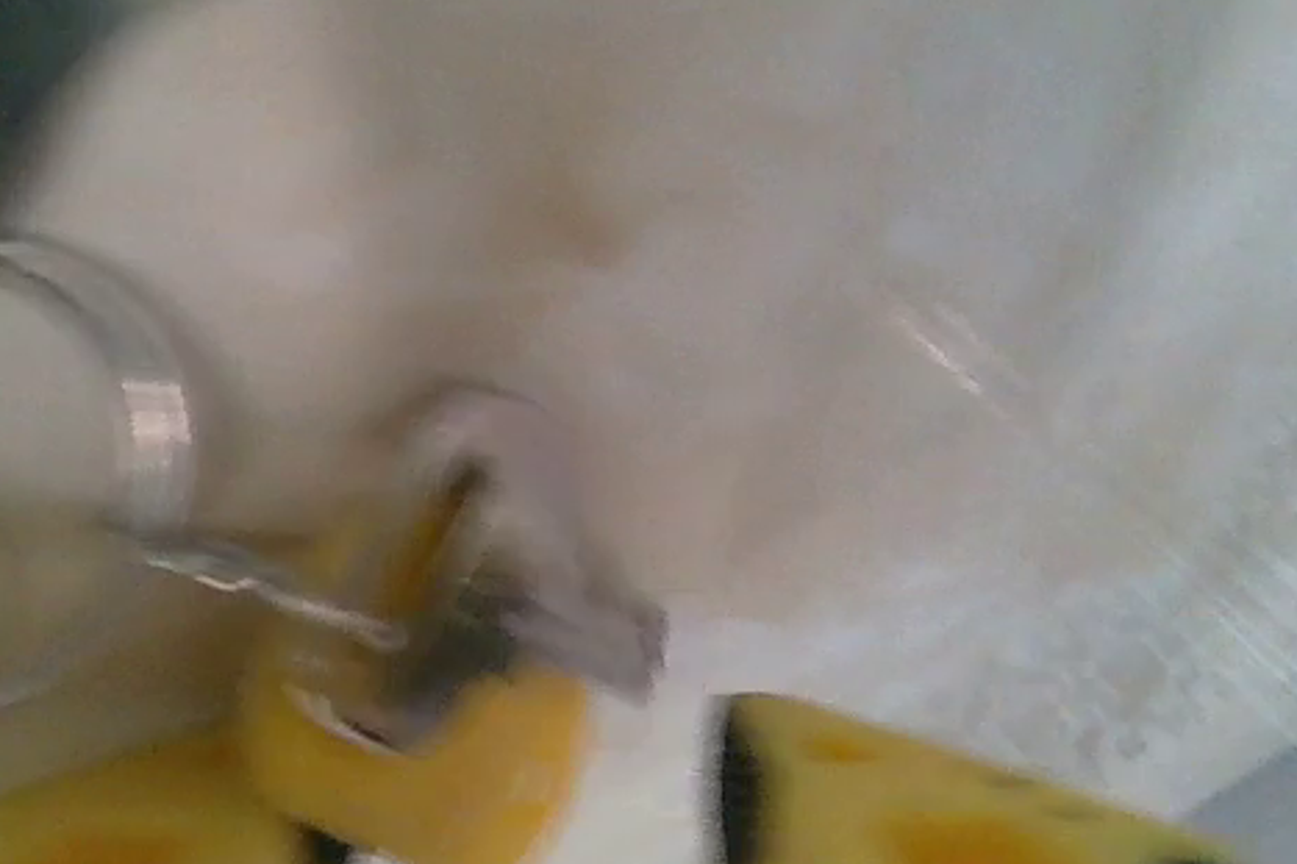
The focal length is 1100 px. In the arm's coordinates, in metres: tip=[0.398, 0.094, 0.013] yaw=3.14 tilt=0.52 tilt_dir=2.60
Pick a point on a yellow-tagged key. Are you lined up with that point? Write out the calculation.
Yellow-tagged key: at (431, 748)
Where the gripper would land: (498, 683)
Gap right in the picture ≈ -0.011 m
Gap up in the picture ≈ 0.020 m (measured parallel to the ground, though from here the point appears below the landing spot)
Picture right, in the arm's axes = (cos(yaw), sin(yaw)) = (cos(3.14), sin(3.14)) = (-1.000, 0.002)
Picture up, in the arm's axes = (-sin(yaw), cos(yaw)) = (-0.002, -1.000)
Move = gap right × picture right + gap up × picture up = -0.011 × (-1.000, 0.002) + 0.020 × (-0.002, -1.000) = (0.011, -0.020) m
New position = tip + move = (0.398, 0.094) + (0.011, -0.020) = (0.409, 0.074) m
Distance to move = √(0.011² + (-0.020)²) = 0.023 m
Lined up (within 0.02 m)? 0.023 ≥ 0.02, so no
